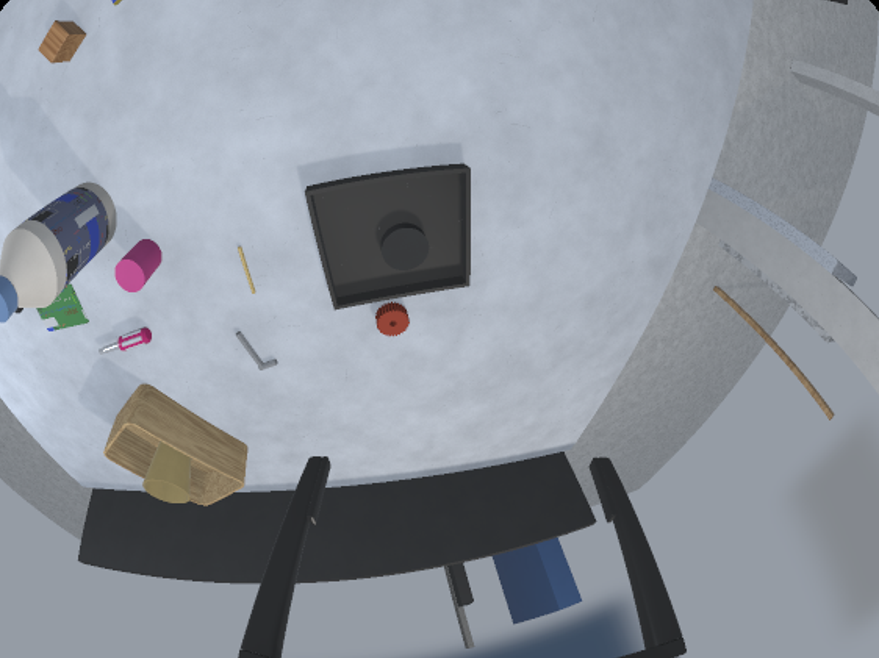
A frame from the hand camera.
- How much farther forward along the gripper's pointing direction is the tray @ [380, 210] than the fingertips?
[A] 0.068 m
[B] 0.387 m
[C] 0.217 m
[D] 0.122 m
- C
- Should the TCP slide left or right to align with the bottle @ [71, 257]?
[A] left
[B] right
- A
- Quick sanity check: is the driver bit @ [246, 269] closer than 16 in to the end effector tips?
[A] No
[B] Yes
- B
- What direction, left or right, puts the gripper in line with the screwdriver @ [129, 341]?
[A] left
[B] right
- A
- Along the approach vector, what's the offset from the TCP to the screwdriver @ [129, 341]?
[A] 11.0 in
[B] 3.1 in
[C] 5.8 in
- C
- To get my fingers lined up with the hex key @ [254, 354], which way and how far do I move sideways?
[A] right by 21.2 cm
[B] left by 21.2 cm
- B
